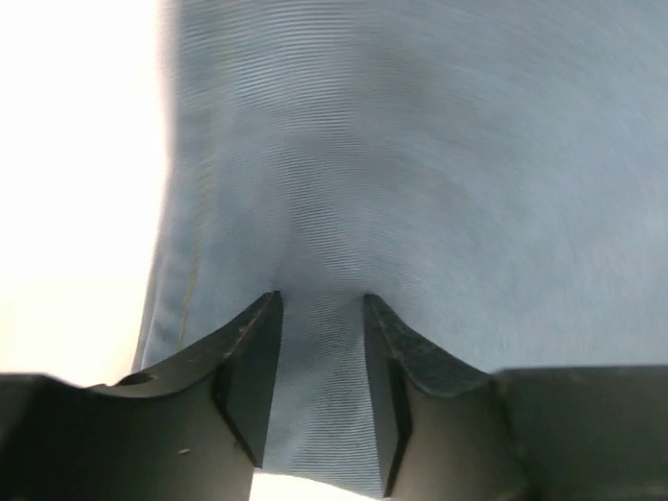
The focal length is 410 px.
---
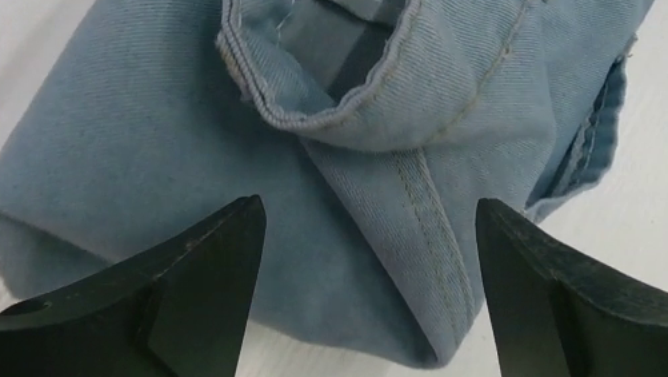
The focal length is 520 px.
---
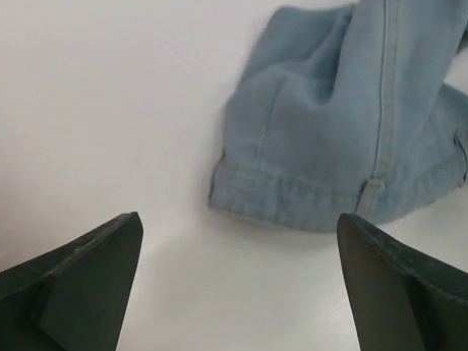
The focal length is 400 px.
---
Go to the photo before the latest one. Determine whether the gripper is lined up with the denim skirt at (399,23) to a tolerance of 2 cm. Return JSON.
{"result": false}
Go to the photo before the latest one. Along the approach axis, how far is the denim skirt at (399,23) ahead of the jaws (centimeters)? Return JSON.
{"result_cm": 2.8}
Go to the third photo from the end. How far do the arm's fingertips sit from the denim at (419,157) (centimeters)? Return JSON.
{"result_cm": 6.0}
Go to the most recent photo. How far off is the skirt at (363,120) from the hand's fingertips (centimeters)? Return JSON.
{"result_cm": 19.9}
